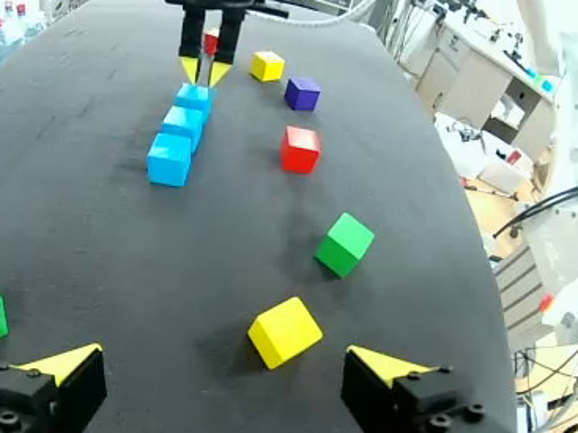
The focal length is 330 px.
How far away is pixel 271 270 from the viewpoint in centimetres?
24.1

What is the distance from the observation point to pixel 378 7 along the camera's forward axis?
8.034ft

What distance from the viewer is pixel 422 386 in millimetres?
69

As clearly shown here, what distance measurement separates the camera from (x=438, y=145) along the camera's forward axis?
44.4cm

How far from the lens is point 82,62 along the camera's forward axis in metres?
0.359

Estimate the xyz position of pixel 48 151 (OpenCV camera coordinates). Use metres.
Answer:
(-0.224, -0.066, 0.249)

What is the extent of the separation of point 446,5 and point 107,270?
96.43 inches

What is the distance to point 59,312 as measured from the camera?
171 mm

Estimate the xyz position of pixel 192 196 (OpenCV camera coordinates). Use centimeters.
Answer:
(-7.8, -1.7, 26.3)

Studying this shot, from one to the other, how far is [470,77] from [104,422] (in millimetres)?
2191

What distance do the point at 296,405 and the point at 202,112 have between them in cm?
26.9

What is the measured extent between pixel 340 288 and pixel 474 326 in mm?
145

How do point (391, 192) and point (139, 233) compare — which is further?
point (391, 192)

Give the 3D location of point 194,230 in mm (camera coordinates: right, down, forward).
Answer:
(-71, 11, 243)

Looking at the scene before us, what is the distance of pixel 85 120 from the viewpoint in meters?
0.287

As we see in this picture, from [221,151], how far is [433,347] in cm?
25.6

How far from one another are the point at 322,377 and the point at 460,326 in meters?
0.145

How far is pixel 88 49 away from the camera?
1.260ft

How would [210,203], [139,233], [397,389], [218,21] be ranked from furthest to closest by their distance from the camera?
[218,21] > [210,203] > [139,233] > [397,389]

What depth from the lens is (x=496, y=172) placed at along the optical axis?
1.898 m

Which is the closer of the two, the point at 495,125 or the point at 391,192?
the point at 391,192

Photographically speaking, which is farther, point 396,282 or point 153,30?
point 153,30

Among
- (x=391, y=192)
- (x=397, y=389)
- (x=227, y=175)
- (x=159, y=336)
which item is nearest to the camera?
(x=397, y=389)
